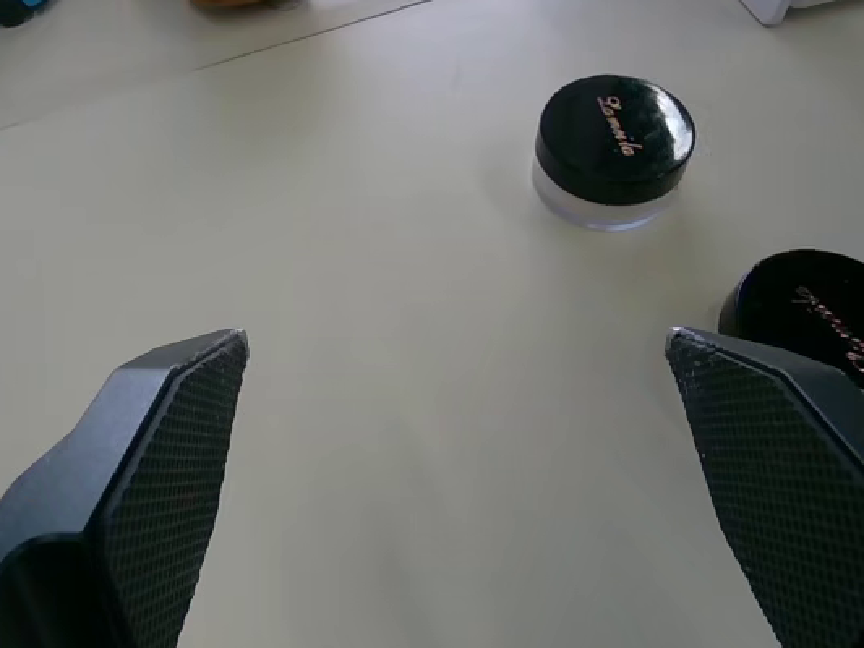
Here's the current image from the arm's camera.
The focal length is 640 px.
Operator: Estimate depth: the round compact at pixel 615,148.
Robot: 21.4cm
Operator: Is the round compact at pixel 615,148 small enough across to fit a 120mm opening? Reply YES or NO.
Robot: YES
